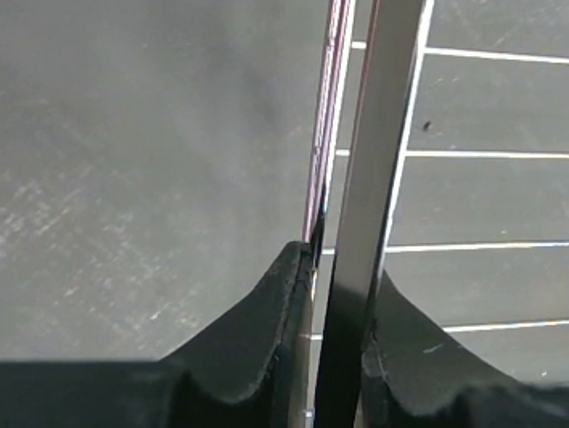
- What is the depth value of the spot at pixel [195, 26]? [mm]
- 167 millimeters
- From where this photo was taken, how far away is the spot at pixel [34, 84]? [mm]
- 166 millimeters
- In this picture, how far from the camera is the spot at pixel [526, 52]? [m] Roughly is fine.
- 0.19 meters
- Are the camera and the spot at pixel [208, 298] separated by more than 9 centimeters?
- Yes
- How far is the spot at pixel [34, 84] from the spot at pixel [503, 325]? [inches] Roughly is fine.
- 7 inches
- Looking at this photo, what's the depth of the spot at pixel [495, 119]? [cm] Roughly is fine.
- 20 centimeters
